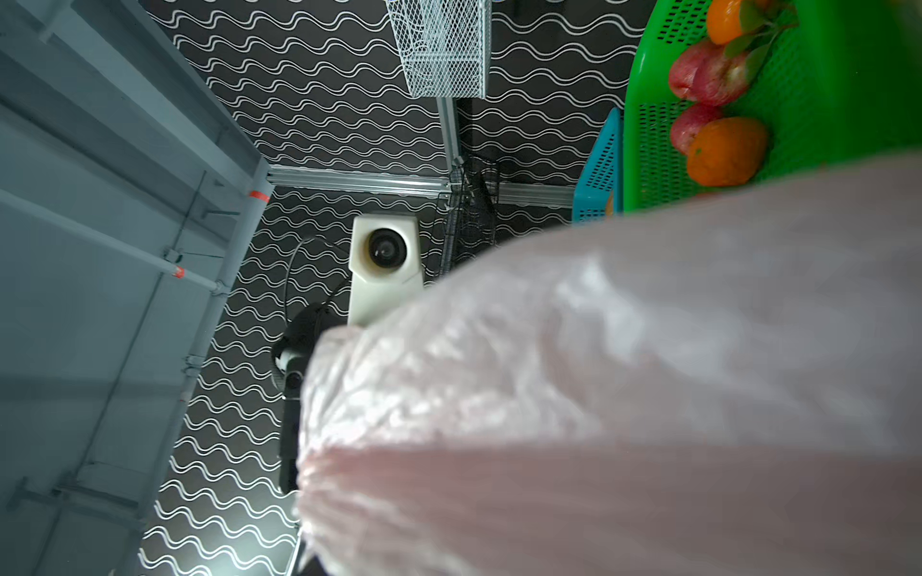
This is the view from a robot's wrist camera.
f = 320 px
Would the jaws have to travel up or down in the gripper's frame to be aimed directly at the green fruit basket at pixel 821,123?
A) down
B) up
B
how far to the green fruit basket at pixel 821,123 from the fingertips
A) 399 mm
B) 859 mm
A
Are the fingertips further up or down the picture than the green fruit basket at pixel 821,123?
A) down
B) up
A
